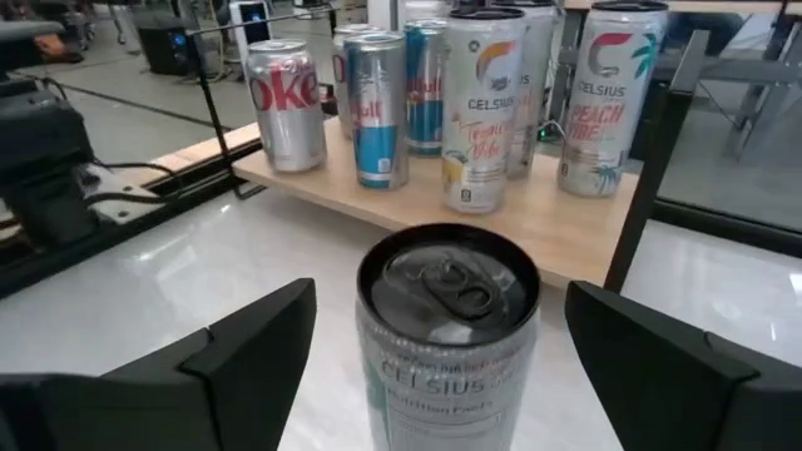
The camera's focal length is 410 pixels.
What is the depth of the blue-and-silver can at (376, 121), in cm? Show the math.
Real span ≈ 13.4 cm
Edges: (374, 34), (379, 188)
Span in pixels = √((379 - 374)² + (188 - 34)²) = 154 px
Depth = focal length × real span / span in pixels = 410 × 13.4 / 154 = 35.7 cm
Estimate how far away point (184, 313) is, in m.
0.332
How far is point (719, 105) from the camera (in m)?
3.103
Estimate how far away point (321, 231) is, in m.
0.428
